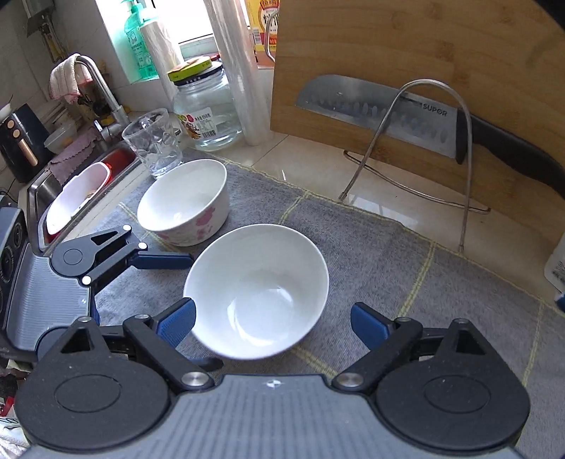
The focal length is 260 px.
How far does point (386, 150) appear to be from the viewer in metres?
0.223

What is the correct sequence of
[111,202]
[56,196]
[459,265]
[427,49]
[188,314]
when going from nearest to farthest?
[188,314] < [427,49] < [459,265] < [111,202] < [56,196]

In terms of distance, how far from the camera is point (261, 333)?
0.174 metres

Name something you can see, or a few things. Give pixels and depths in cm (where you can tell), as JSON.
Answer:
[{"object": "glass jar", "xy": [204, 109]}, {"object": "sink", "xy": [52, 189], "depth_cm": 69.7}, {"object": "plain white bowl", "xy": [257, 293], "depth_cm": 19.1}, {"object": "pink-flowered bowl", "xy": [184, 201], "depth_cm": 30.9}, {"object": "tumbler", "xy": [152, 144], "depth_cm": 33.6}]

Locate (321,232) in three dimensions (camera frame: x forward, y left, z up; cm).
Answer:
(25.8, -4.7, 0.8)

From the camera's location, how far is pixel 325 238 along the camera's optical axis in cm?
25.3

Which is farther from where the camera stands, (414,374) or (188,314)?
(188,314)

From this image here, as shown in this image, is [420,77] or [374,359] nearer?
[374,359]

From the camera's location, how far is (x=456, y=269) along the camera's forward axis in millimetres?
202

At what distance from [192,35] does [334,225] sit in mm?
653

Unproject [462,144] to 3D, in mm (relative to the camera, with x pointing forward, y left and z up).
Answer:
(165, -156, 80)

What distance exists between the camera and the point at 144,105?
661mm

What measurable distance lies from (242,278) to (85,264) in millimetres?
125

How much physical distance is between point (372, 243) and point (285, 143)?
217 mm

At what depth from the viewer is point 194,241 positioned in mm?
263

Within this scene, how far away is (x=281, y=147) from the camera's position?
374 mm

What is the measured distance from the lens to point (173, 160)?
0.373m

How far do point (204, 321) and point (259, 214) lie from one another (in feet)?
0.505
